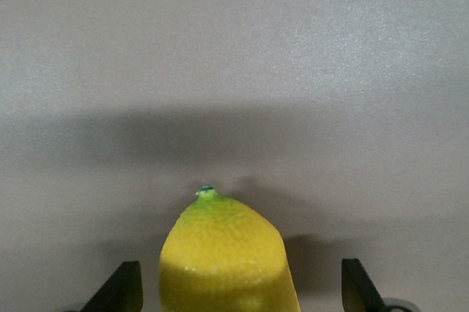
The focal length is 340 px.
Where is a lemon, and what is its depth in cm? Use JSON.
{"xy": [228, 293], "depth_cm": 12.5}
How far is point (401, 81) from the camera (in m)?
0.166
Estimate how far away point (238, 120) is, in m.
0.170
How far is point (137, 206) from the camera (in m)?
0.178
